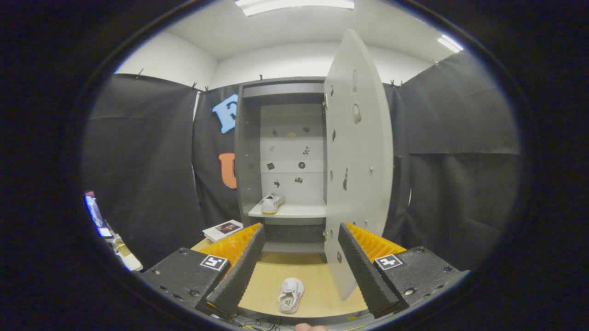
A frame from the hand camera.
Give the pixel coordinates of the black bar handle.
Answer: I don't see a black bar handle.
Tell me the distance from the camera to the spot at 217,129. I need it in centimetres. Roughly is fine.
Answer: Around 96 cm
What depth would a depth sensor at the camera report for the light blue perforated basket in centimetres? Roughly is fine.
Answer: I don't see a light blue perforated basket.
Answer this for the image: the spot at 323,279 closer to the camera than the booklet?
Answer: Yes
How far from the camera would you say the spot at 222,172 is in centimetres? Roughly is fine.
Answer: Around 97 cm
